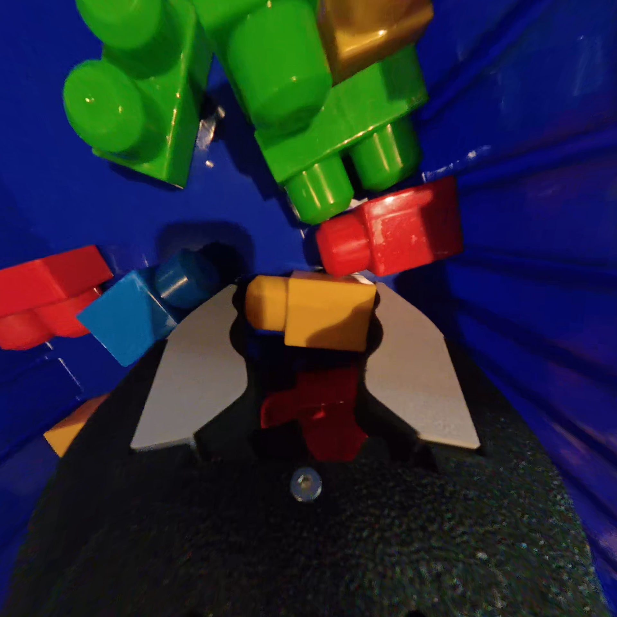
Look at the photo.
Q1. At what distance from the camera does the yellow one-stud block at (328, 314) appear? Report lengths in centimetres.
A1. Roughly 11.5 centimetres from the viewpoint.

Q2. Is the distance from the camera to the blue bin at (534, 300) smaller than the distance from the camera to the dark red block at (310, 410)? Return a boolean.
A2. True

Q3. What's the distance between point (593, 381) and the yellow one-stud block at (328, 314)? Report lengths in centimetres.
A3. roughly 8.8 centimetres

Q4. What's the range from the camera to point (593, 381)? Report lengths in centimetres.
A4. It's about 7.9 centimetres away.

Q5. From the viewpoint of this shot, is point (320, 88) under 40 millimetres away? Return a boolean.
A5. False

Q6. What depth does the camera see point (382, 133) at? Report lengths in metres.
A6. Point (382, 133) sits about 0.099 metres away.

